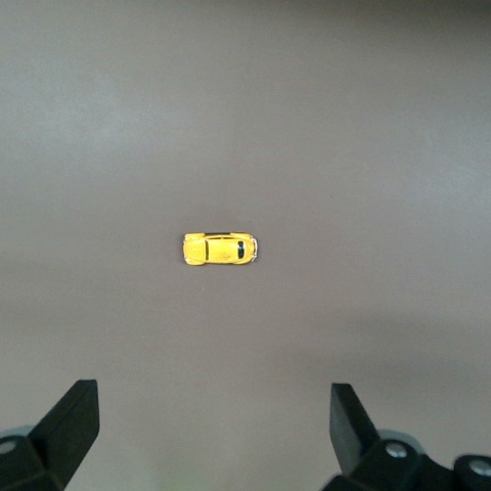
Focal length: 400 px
how far sideways is the yellow beetle car from the tool tip
0.3 centimeters to the right.
how much further forward from the jaw tips to the yellow beetle car
41.2 centimeters.
how much up/down does the arm need to go, in the tool frame, to face the yellow beetle car straight on
1.1 centimeters up.
